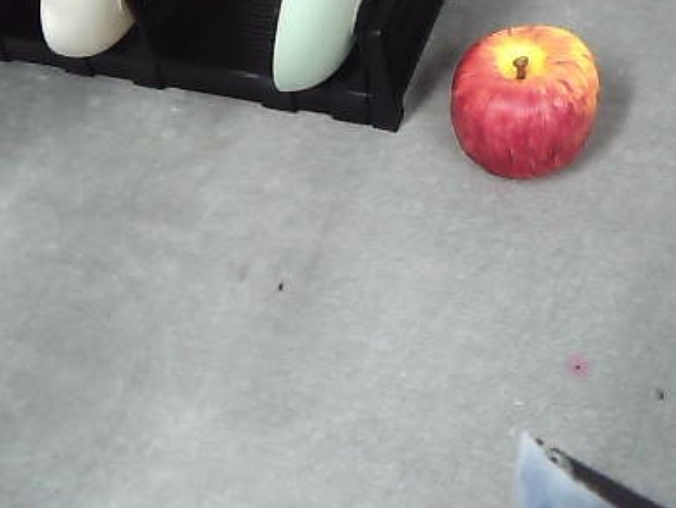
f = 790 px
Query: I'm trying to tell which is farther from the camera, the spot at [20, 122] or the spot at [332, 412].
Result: spot at [20, 122]
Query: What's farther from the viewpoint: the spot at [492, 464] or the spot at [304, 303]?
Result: spot at [304, 303]
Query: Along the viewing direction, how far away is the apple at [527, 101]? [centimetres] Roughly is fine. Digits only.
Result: 39
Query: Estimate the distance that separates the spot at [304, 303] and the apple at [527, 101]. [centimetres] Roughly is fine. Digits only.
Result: 15
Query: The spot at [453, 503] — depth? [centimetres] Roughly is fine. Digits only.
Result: 37
